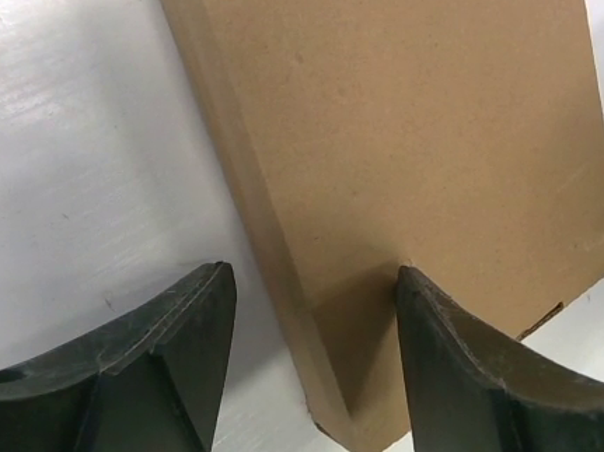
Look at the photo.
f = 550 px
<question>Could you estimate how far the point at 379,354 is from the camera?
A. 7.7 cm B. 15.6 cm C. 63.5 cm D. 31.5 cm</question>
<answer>B</answer>
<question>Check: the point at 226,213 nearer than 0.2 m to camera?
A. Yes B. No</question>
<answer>A</answer>
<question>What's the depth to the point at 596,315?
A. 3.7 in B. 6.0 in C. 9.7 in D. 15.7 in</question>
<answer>C</answer>
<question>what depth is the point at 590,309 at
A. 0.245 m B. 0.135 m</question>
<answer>A</answer>
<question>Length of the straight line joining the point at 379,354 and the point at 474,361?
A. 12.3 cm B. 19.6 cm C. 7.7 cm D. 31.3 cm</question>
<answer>C</answer>
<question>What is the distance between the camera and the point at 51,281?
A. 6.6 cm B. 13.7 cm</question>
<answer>B</answer>
